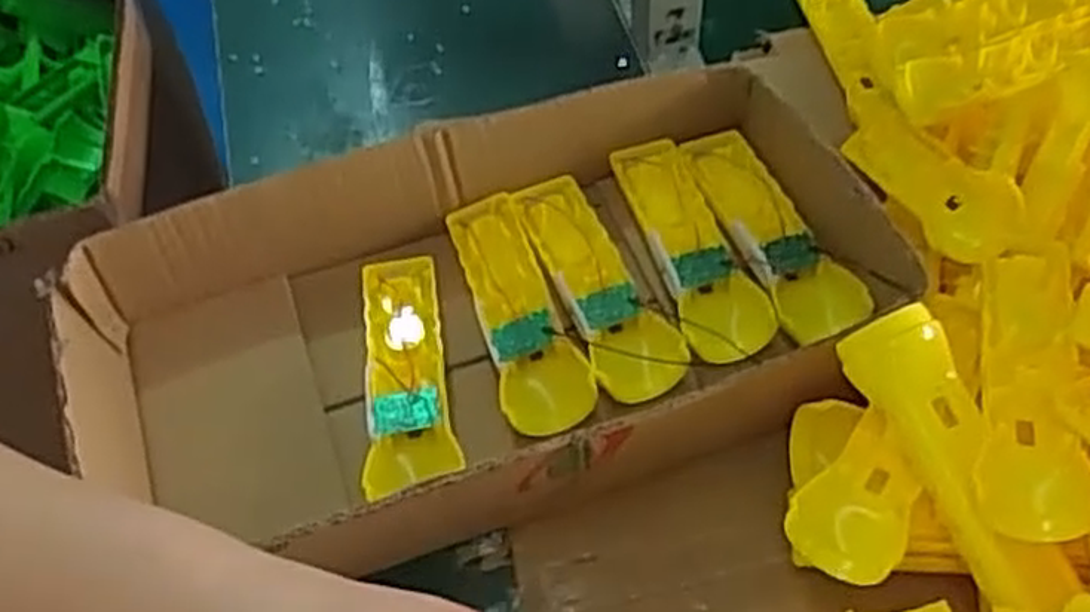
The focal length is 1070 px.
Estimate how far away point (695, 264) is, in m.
0.620
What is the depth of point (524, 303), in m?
0.606
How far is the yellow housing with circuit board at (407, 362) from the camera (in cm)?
60.3
